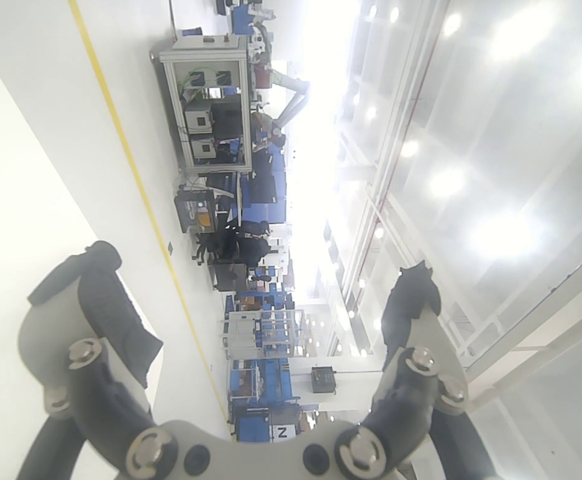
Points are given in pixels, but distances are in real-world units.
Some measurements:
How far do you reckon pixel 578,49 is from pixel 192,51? 434 cm
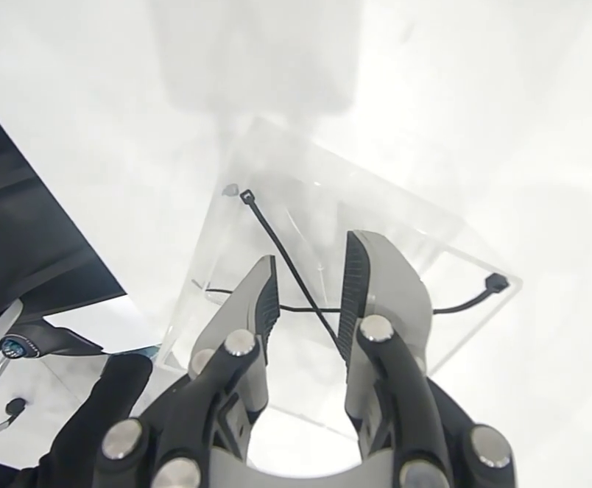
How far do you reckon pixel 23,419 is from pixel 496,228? 182 cm
